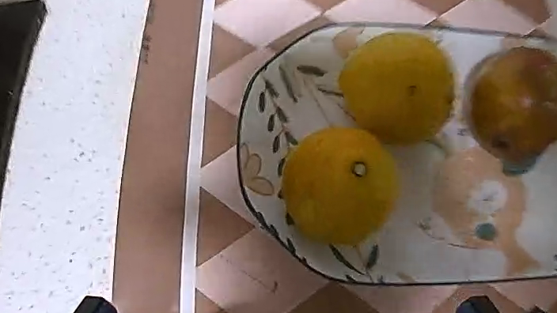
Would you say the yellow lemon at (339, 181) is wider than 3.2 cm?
yes
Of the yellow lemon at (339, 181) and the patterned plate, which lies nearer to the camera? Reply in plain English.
The yellow lemon is the nearer one.
